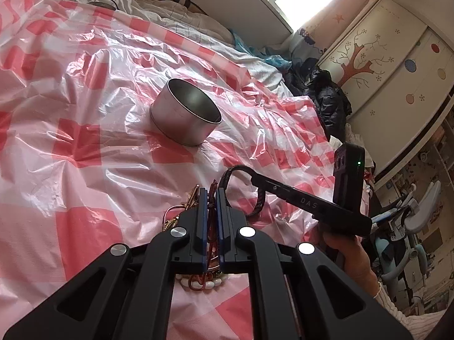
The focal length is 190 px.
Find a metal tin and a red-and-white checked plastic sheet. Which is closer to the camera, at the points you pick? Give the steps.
Metal tin: at (182, 111), depth ≈ 23.7 cm
Red-and-white checked plastic sheet: at (67, 171), depth ≈ 14.0 cm
Compare the depths: 14.0 < 23.7
Answer: red-and-white checked plastic sheet
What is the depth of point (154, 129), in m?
0.249
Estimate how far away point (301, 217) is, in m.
0.311
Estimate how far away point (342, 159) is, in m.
0.200
